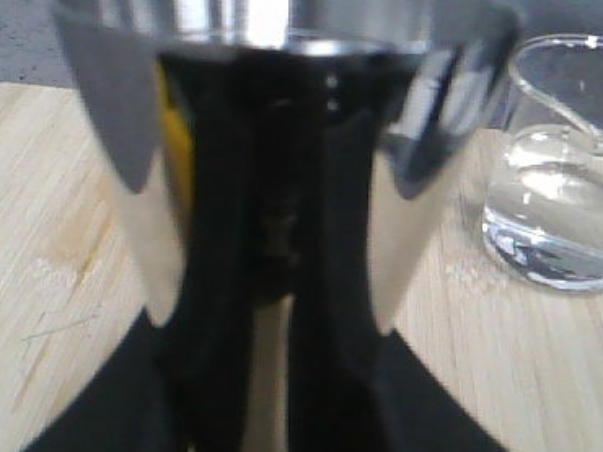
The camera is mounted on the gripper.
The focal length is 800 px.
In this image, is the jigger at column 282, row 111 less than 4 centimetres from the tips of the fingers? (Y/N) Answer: N
